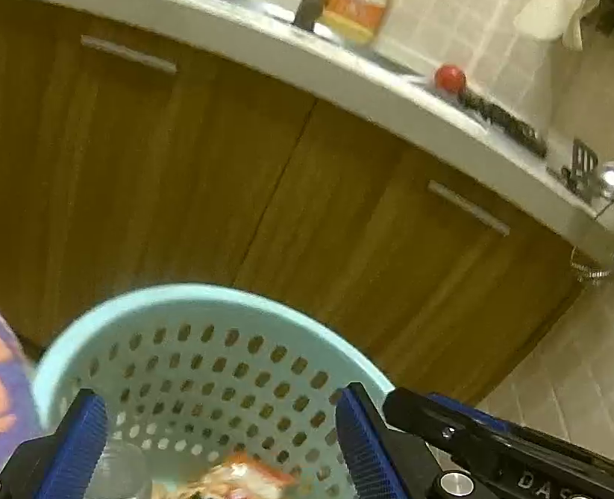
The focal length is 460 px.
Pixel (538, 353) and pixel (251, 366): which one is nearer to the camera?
pixel (251, 366)
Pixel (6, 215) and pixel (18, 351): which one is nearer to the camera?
pixel (18, 351)
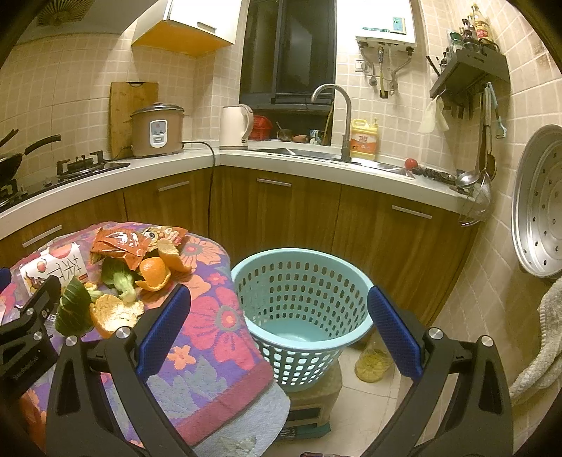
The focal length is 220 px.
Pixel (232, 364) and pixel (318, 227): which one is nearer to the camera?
pixel (232, 364)
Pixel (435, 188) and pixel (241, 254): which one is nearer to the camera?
pixel (435, 188)
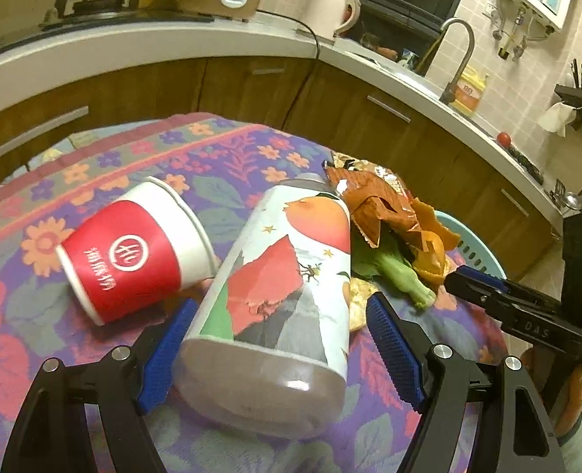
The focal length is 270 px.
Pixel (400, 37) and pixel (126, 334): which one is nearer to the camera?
pixel (126, 334)
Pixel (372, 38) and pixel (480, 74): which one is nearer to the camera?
pixel (480, 74)
